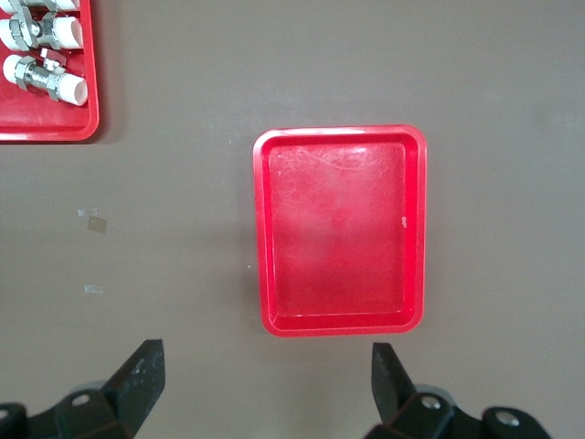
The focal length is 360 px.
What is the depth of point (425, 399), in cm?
10.5
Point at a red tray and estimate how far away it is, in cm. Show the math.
Position in the image: (340, 191)
Opposite edges: (338, 128), (346, 333)
Size in the image = √((346 − 338)² + (333 − 128)²) = 205 px
True size ≈ 33.0 cm
Distance from the camera = focal length × true size / size in the image = 360 × 33.0 / 205 = 58.0 cm
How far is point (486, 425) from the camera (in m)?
0.10
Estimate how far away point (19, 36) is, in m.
0.49
